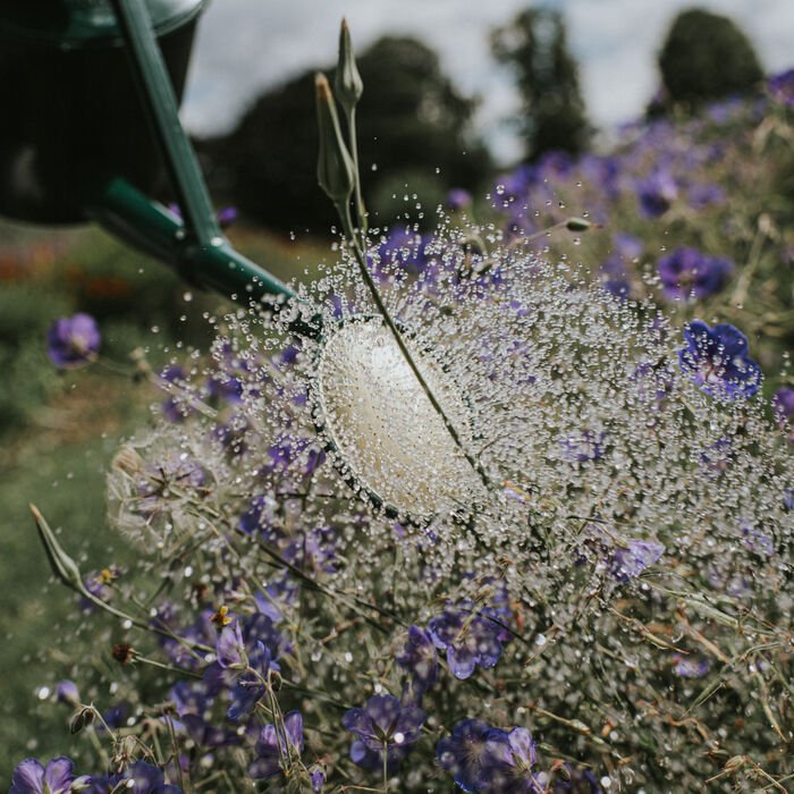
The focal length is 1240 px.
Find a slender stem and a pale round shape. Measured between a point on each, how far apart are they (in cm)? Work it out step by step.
Slender stem: pixel (357, 174), depth: about 57.1 cm
Pale round shape: pixel (394, 422), depth: about 64.0 cm
Offset across the image: about 11.7 cm
Depth offset = 64.0 - 57.1 = 6.9 cm
Distance = sqrt(offset across the image^2 + depth offset^2) = sqrt(11.7^2 + 6.9^2) = 13.6 cm
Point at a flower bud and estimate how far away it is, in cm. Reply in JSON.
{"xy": [332, 148], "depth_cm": 53.5}
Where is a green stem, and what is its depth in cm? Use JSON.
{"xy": [404, 346], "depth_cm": 56.8}
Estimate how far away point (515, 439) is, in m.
0.632
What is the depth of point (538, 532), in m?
0.619
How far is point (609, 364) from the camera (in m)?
0.635
